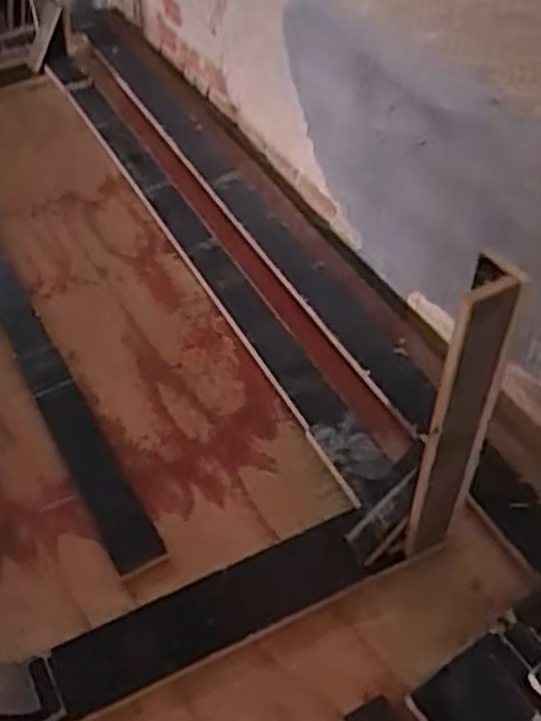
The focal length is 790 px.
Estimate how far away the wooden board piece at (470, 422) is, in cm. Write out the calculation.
Endpoints: (504, 261), (419, 553)
Physical span: about 27.5 cm
Apparent span = sqrt((504 - 419)^2 + (553 - 261)^2) = 304 px
Distance from the camera = focal length * physical span / apparent span = 790 * 27.5 / 304 = 71.5 cm
